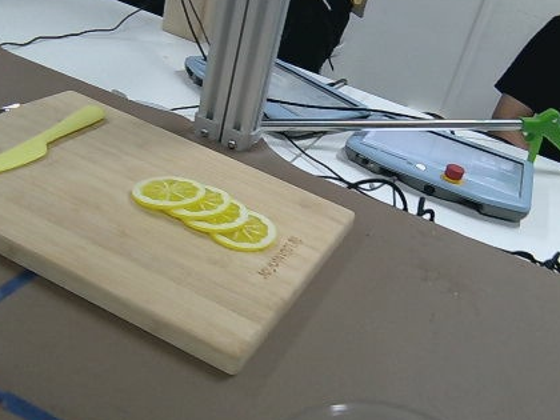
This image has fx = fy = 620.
Question: What's the distance from my viewpoint to point (326, 44)? A rough figure will do.
Answer: About 1.60 m.

Question: Nearer to camera: point (0, 110), or point (379, 114)?
Answer: Point (0, 110).

Question: Which is further off, point (40, 242) or point (140, 43)?
Answer: Point (140, 43).

Question: Depth-wise, which is further back, point (552, 126) or point (480, 243)?
Answer: Point (552, 126).

Question: Distance between point (0, 110) and point (480, 243) please
A rough figure will do.
Answer: About 0.48 m.

Question: Determine the distance from point (326, 44) to point (140, 43). A rough figure will do.
Answer: About 0.55 m.

